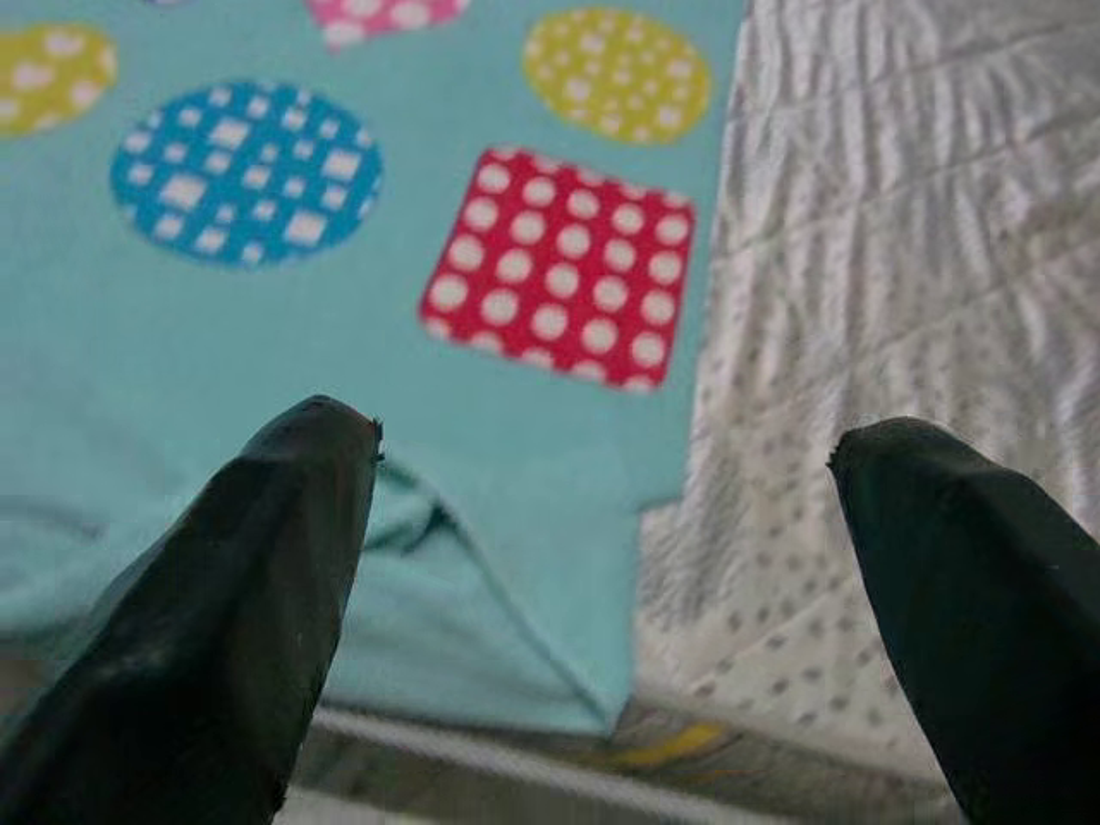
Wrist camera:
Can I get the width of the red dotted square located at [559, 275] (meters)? About 0.132 m
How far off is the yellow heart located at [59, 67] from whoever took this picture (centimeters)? About 38.3 cm
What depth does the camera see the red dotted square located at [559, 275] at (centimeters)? About 38.8 cm
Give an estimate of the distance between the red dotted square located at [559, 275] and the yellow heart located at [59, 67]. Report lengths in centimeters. About 29.7 cm
